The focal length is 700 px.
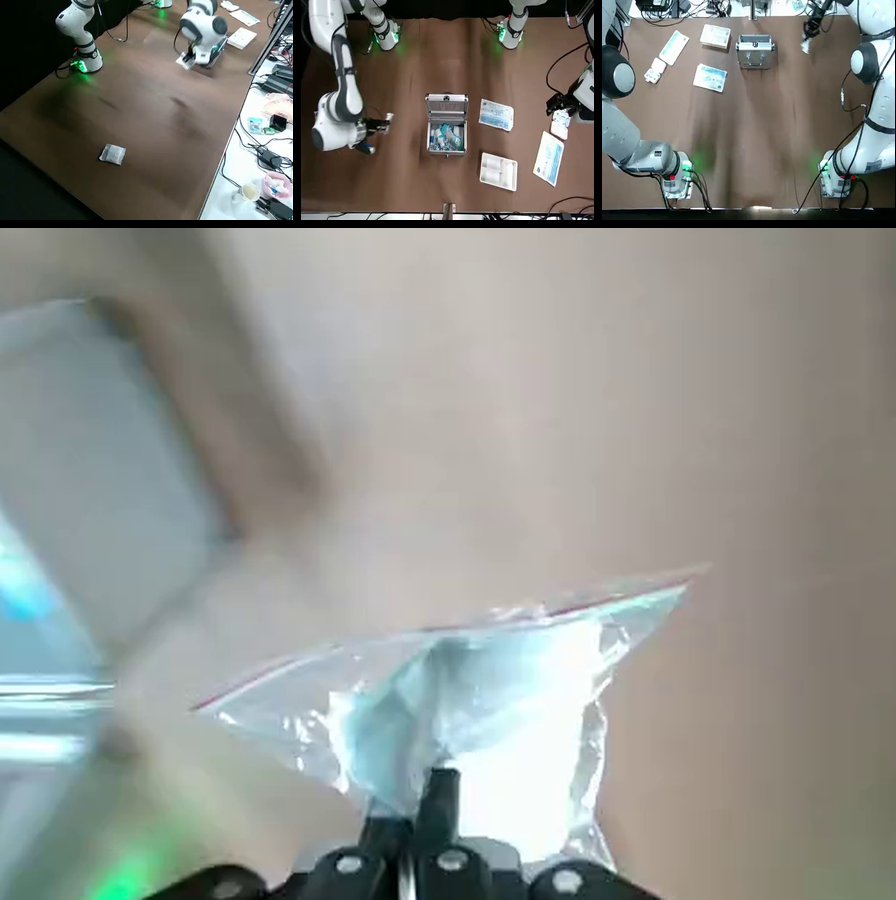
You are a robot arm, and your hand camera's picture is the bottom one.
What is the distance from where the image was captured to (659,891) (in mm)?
500

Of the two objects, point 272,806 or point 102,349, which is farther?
point 272,806

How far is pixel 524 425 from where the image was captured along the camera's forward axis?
31.8 cm

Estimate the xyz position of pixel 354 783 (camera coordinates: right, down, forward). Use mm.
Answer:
(-22, 52, 167)

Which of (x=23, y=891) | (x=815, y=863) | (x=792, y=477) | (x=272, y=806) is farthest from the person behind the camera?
(x=272, y=806)

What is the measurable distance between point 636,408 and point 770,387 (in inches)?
2.11

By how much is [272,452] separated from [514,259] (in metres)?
0.165

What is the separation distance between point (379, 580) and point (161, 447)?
13.6 cm

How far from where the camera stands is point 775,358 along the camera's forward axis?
0.879 feet

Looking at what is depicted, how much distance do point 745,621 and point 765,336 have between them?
0.468 ft

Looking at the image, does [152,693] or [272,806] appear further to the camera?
[272,806]

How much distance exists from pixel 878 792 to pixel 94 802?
416 millimetres

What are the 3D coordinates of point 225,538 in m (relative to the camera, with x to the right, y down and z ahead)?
(-0.130, -0.015, 0.410)

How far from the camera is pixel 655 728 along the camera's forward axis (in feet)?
1.327

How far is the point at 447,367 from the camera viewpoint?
31.3cm

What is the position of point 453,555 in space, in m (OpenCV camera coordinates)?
(0.004, -0.005, 0.375)

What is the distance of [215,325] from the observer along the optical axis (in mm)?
336

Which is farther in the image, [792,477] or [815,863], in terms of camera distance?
[815,863]

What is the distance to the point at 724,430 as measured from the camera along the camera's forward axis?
0.291 meters

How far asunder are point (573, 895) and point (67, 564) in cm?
28.8

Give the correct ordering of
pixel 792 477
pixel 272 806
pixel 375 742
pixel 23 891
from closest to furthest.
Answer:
1. pixel 375 742
2. pixel 792 477
3. pixel 23 891
4. pixel 272 806

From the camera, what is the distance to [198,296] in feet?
1.085

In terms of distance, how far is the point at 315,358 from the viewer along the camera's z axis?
331 mm
